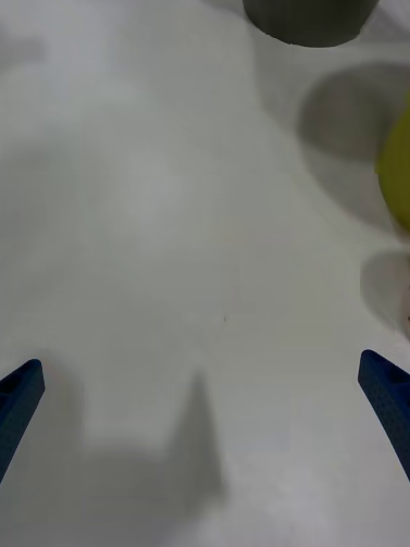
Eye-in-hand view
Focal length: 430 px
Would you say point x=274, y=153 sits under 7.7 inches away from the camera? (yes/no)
no
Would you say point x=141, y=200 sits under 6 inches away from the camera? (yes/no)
no
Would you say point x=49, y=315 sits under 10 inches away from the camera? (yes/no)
no
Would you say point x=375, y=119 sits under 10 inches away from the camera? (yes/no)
no
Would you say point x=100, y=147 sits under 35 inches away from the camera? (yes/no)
yes
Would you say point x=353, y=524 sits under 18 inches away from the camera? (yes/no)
yes
